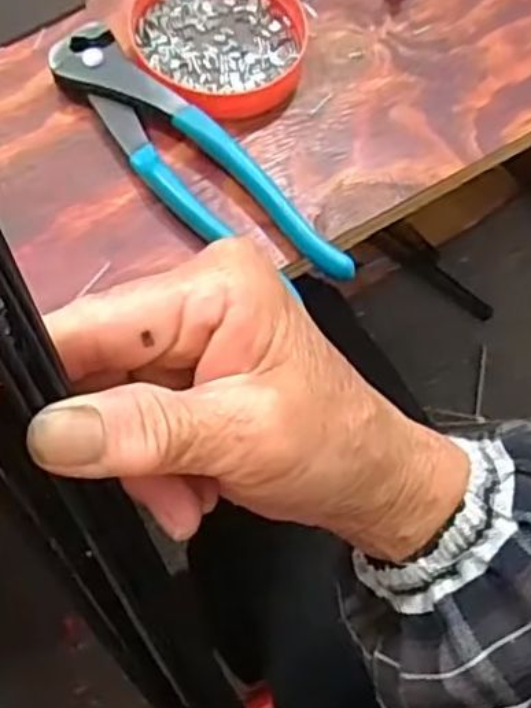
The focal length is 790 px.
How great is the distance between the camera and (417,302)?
1256 mm

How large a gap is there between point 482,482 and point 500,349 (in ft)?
3.387

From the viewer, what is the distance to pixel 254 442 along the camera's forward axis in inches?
7.83

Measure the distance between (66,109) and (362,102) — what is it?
0.138m

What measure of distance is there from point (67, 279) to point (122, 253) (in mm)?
25

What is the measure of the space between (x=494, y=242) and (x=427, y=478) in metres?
1.139

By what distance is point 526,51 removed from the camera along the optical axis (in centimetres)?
40.4

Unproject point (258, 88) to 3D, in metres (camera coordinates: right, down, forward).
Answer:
(-0.003, -0.123, 0.376)

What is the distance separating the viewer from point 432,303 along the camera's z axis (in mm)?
1258

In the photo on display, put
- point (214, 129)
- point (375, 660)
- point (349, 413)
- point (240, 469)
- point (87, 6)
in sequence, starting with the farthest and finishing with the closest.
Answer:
point (87, 6) > point (214, 129) > point (375, 660) > point (349, 413) > point (240, 469)

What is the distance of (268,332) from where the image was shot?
0.215 m

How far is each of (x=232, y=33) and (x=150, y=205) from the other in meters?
0.105

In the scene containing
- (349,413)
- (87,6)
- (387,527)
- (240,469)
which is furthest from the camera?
(87,6)

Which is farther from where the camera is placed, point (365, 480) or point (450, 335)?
point (450, 335)

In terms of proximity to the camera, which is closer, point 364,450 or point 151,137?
point 364,450

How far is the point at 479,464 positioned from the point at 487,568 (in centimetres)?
3.4

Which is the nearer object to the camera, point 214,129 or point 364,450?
point 364,450

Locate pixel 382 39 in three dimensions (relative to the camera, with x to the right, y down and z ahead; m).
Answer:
(0.058, -0.157, 0.402)

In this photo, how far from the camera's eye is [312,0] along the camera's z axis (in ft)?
1.340

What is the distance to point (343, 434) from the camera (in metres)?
0.220

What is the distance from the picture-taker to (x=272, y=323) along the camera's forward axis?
216 mm

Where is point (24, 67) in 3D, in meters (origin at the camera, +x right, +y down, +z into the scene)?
(-0.112, -0.132, 0.376)

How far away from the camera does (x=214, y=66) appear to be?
37.8 cm
